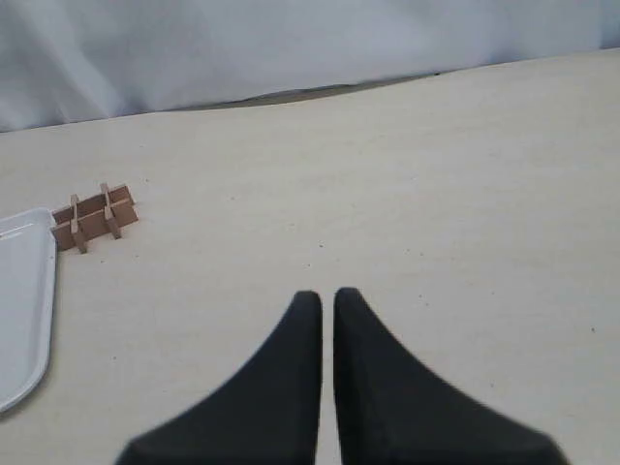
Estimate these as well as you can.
Of the two, the surface at (596, 424) and the puzzle located at (94, 216), which one is farther back?
=> the puzzle located at (94, 216)
At what distance from the camera does the surface at (218, 410) appear? A rough figure will do.
=> approx. 65 mm
Is the camera more than 1000 mm away from the surface at (351, 183)?
=> no
Pick the nearer of the surface at (317, 195) and the surface at (294, 48).
=> the surface at (317, 195)
How much distance separates the camera from the surface at (62, 175)? A rough figure will do.
=> approx. 601 mm
How far does the camera sit from the surface at (111, 126)? A rough figure will do.
=> approx. 713 mm
